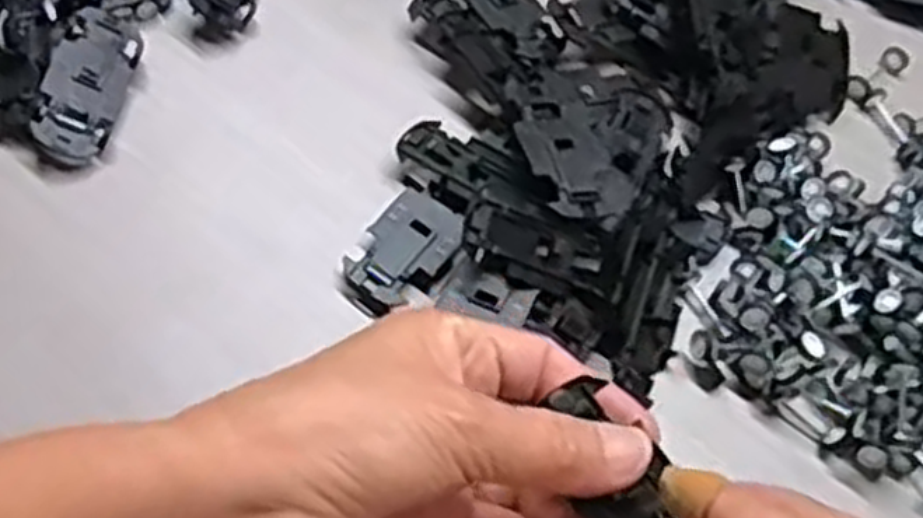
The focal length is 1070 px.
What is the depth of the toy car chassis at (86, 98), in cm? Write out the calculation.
Edge pixels: (108, 14), (58, 167)
Real size ≈ 6.4 cm
Apparent size = √((108 − 58)² + (167 − 14)²) = 161 px
Distance = focal length × real size / apparent size = 1070 × 6.4 / 161 = 42.5 cm
